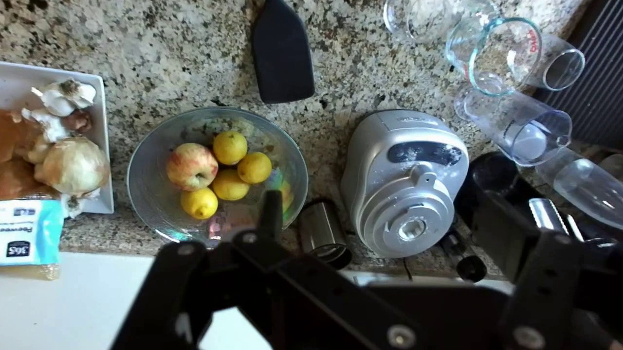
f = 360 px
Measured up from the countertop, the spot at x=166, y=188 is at 5.9 centimetres.
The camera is 60.6 centimetres above the countertop.
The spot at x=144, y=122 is 0.0 centimetres above the countertop.
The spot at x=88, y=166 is 8.2 centimetres above the countertop.
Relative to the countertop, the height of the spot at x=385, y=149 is 12.5 centimetres.
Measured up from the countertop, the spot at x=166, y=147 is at 4.7 centimetres.
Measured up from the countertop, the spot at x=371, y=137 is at 8.4 centimetres.
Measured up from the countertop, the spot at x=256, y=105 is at 0.0 centimetres.
